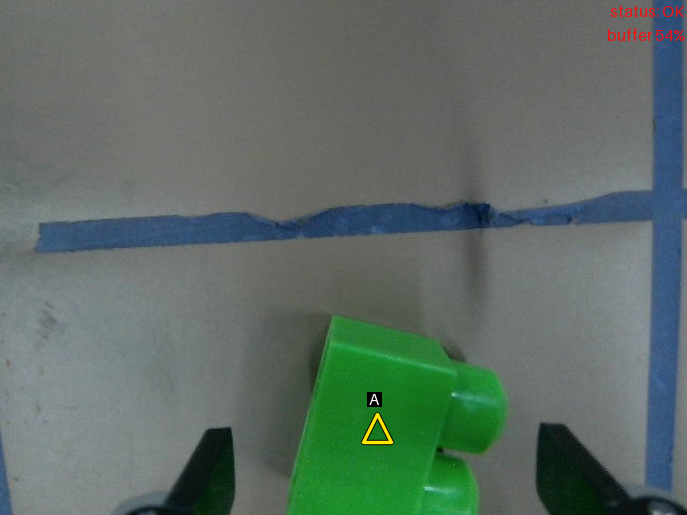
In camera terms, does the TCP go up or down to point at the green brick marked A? In the picture, up.
